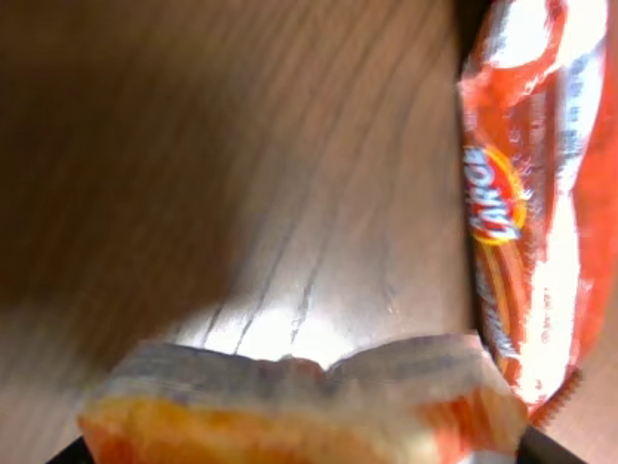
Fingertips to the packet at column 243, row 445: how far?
Roughly 33 mm.
